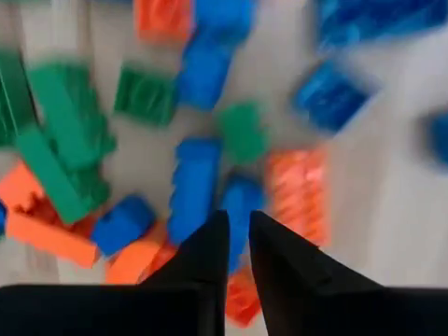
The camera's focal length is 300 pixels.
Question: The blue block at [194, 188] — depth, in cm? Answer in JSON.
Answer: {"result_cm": 17.5}

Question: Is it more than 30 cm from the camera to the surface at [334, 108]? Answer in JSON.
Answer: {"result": false}

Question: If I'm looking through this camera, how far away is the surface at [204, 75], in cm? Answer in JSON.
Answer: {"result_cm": 15.7}

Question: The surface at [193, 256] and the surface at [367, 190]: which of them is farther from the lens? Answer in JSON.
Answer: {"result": "surface at [367, 190]"}

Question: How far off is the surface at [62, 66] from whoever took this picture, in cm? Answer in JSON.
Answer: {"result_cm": 16.7}

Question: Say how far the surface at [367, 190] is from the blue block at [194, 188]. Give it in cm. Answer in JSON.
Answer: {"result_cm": 11.2}

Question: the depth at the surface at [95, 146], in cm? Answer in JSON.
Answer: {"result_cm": 17.8}

